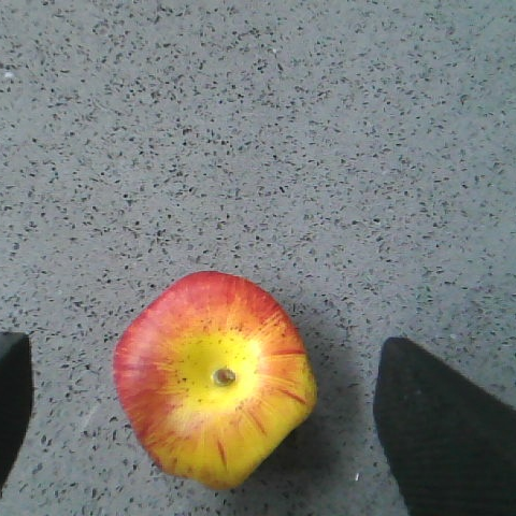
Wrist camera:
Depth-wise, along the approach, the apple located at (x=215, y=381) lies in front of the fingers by 1.5 in.
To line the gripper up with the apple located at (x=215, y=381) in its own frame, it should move 0.1 in right and 1.2 in down.
